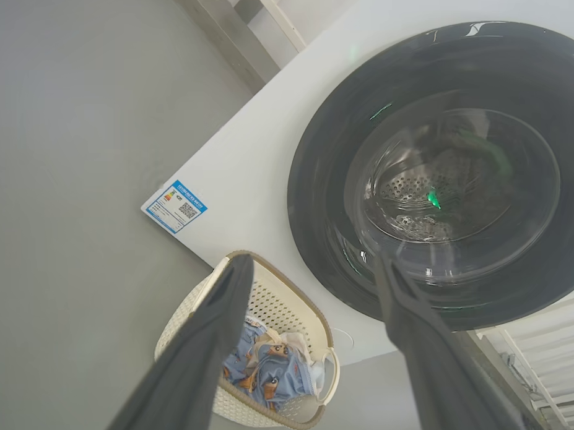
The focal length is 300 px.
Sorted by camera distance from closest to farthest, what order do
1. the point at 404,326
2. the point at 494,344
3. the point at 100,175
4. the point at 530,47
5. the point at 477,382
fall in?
1. the point at 477,382
2. the point at 404,326
3. the point at 530,47
4. the point at 100,175
5. the point at 494,344

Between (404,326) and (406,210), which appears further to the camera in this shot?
(406,210)

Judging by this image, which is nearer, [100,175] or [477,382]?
[477,382]

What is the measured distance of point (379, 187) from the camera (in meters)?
0.49

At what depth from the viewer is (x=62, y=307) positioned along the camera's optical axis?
42.7 cm

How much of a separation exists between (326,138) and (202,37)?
90.7cm

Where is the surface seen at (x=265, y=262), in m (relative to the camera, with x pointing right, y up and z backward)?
(-0.038, -0.086, -0.567)

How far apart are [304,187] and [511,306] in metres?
0.39

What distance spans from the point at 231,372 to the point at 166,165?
0.43 meters

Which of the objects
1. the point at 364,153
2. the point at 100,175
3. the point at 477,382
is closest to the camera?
the point at 477,382

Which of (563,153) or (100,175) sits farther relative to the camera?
(100,175)

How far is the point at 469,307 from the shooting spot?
0.49m

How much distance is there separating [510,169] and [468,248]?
153 millimetres

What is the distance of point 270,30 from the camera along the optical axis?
1020 mm

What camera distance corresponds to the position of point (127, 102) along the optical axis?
68.5cm

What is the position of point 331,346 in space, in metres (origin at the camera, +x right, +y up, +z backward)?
(0.086, -0.251, -0.586)

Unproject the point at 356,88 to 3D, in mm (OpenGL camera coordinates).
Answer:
(80, 146, -342)

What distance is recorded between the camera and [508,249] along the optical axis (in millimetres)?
457

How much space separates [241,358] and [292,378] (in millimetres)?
88

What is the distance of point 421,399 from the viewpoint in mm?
67

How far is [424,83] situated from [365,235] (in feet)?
0.85

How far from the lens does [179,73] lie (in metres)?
0.87

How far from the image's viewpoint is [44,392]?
371 mm
